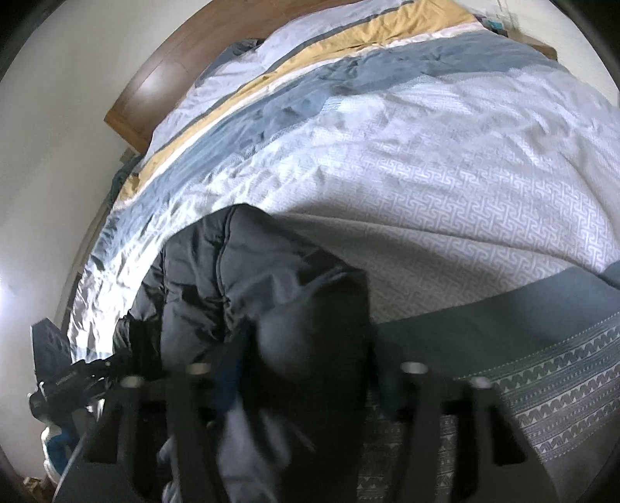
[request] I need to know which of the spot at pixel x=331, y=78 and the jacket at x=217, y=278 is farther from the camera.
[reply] The spot at pixel x=331, y=78 is the more distant one.
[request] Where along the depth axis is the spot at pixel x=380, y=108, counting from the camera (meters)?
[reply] Its depth is about 0.232m.
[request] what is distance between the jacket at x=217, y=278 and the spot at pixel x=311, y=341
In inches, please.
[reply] approx 3.9in
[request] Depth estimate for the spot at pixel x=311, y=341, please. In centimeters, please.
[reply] About 9.4cm from the camera.
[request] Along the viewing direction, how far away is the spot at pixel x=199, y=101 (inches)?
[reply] Maybe 29.3in.
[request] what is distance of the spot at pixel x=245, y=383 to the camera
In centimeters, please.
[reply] Depth: 9.2cm.
